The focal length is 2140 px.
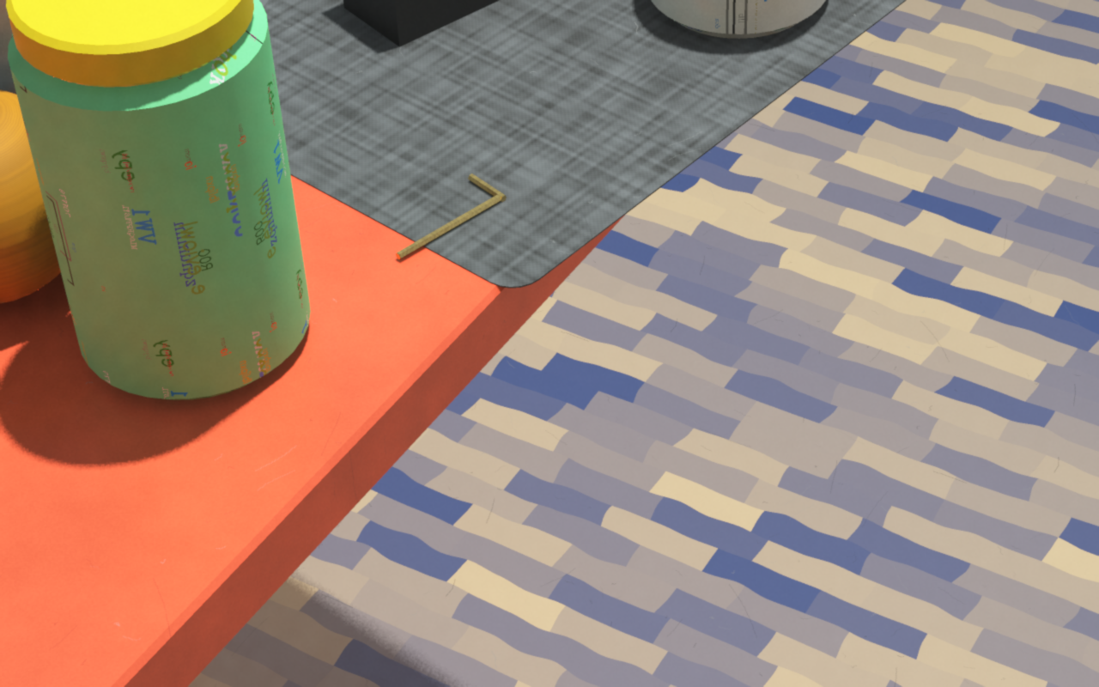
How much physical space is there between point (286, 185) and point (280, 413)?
7.7 cm

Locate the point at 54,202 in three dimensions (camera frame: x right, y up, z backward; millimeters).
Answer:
(-157, 45, -679)

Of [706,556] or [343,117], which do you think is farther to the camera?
[706,556]

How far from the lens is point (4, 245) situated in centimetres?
72.6

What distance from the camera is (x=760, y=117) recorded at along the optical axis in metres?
2.155

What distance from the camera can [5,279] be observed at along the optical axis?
0.736 meters

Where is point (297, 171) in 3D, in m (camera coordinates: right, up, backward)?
(-0.096, 0.066, -0.819)

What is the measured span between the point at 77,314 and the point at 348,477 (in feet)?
0.345

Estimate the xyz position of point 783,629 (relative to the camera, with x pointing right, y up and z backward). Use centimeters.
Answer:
(18.0, -22.1, -165.0)

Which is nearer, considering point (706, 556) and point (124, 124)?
point (124, 124)

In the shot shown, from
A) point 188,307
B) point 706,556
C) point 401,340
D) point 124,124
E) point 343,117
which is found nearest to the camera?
point 124,124

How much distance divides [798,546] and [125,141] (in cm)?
113.9

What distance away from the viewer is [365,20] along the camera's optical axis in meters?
0.893

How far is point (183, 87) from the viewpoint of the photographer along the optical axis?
642 mm

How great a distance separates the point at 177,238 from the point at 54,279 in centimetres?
12.2

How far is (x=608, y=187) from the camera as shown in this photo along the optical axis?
803mm

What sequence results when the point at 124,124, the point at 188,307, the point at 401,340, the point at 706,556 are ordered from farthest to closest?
1. the point at 706,556
2. the point at 401,340
3. the point at 188,307
4. the point at 124,124

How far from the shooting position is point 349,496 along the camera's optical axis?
0.717 meters

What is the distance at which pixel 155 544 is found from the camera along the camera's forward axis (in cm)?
67.5

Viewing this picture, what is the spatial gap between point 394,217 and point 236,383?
0.108 metres

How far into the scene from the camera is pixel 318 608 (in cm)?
168.6

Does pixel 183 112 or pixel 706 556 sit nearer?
pixel 183 112

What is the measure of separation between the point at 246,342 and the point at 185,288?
0.112ft
